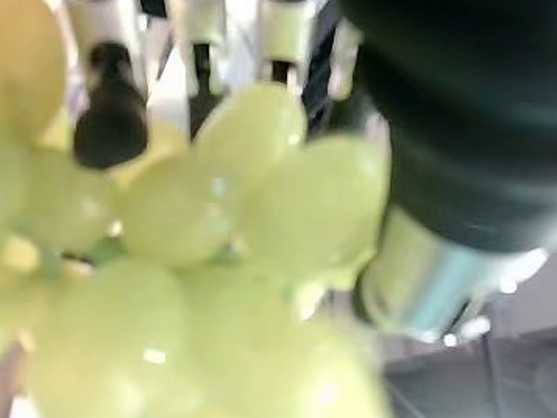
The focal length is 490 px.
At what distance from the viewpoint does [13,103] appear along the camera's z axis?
0.104 metres

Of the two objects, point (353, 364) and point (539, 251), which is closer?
point (539, 251)

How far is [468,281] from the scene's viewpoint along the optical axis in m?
0.080

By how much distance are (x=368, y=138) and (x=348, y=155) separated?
0.046 feet

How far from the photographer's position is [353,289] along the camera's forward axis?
0.359ft

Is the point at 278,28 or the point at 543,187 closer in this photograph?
the point at 543,187

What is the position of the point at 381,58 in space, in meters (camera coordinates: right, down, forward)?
(0.013, -0.020, 0.065)

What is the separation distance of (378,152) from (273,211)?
24 mm

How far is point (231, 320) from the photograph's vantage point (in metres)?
0.099

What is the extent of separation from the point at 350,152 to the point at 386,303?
3.1 centimetres

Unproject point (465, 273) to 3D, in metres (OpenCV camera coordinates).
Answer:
(0.029, 0.010, 0.078)

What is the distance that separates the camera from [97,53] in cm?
10.4

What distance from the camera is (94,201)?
0.330 feet

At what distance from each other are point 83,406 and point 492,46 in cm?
9.2

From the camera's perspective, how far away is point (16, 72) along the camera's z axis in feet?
0.349

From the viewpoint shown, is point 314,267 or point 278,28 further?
point 278,28

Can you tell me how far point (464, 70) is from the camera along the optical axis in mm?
52

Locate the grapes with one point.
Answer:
[180,240]
